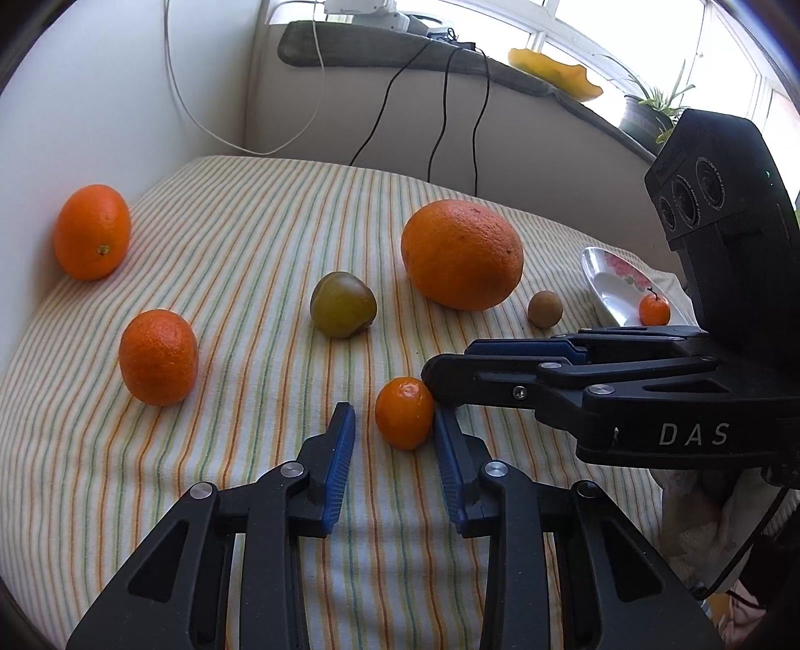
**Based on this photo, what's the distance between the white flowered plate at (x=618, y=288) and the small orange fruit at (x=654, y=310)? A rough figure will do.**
5 cm

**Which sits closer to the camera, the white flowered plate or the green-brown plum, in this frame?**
The green-brown plum

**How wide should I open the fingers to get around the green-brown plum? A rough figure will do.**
3 cm

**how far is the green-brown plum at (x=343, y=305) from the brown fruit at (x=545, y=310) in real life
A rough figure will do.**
13 cm

